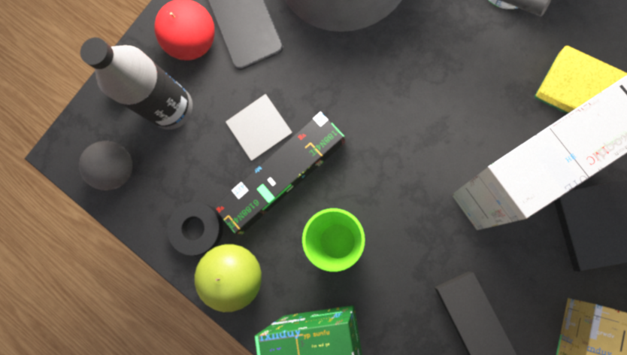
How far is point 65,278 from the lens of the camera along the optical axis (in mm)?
1401

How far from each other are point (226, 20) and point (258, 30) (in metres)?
0.051

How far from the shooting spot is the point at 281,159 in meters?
0.623

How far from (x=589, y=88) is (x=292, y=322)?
46.1 cm

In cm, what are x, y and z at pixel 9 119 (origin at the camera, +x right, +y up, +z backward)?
(-95.1, 18.0, -150.5)

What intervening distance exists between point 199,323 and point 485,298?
961 millimetres

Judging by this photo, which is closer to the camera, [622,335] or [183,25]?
[622,335]

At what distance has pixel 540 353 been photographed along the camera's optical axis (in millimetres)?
583

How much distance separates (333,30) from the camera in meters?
0.678

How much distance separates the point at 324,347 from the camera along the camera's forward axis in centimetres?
46.1

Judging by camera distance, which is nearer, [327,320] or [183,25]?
[327,320]

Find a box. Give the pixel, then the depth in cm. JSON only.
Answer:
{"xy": [280, 174], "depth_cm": 62.0}

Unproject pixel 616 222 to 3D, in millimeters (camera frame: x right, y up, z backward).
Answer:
(363, -54, -576)

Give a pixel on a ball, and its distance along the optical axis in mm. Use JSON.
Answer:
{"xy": [105, 165], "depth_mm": 622}

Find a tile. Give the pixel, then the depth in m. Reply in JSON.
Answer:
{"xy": [258, 127], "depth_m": 0.667}

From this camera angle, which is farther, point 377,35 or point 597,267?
point 377,35

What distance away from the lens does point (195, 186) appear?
26.31 inches

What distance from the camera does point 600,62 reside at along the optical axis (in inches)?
23.71

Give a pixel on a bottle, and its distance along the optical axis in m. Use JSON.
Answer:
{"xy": [137, 83], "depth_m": 0.545}

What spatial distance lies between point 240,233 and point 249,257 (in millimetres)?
55

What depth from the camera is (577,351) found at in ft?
1.732
